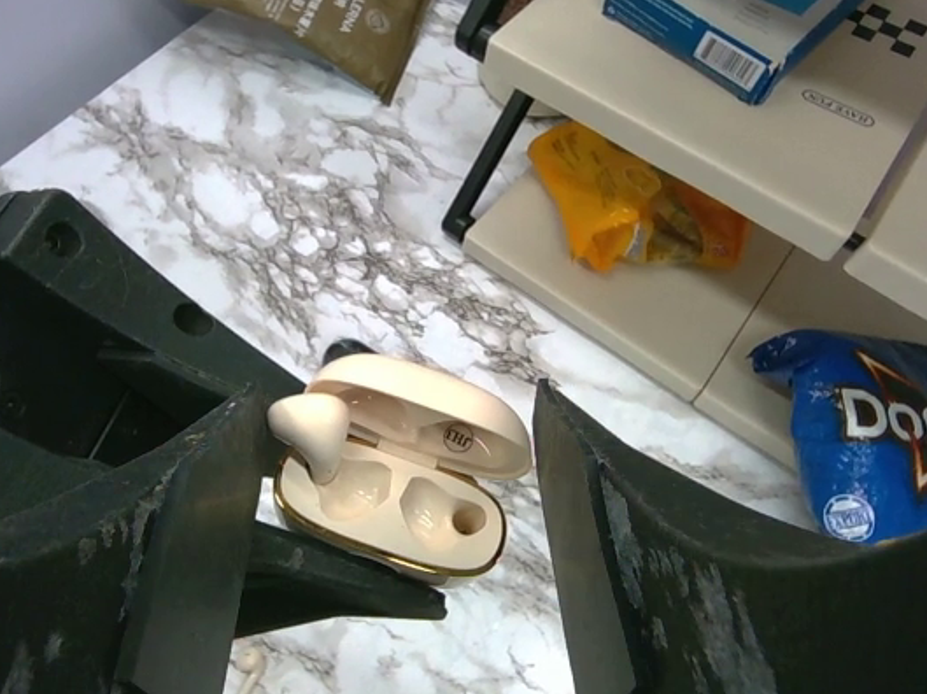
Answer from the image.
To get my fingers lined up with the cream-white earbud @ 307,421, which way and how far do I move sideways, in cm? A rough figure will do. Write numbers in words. Left two centimetres
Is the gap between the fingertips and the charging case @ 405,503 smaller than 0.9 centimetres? No
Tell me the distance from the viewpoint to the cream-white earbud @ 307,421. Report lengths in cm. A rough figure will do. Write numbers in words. Fifteen centimetres
